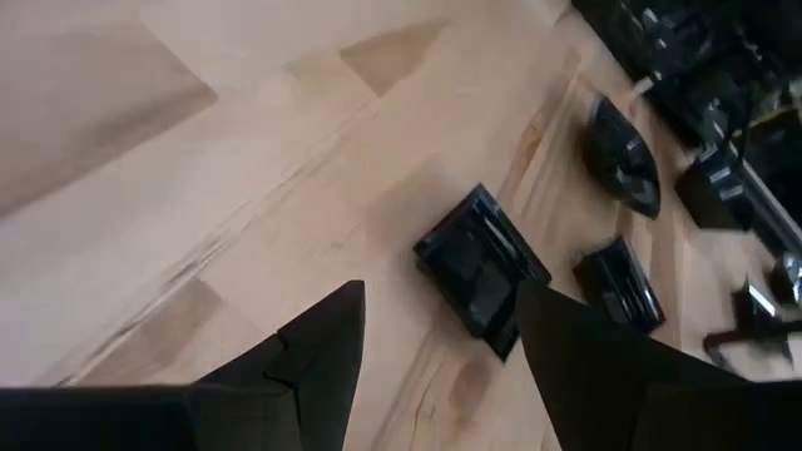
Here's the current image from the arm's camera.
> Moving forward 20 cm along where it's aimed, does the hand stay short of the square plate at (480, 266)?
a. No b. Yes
a
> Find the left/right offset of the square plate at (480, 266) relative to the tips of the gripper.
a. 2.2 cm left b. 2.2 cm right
b
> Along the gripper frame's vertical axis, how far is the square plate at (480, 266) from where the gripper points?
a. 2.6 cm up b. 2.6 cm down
b
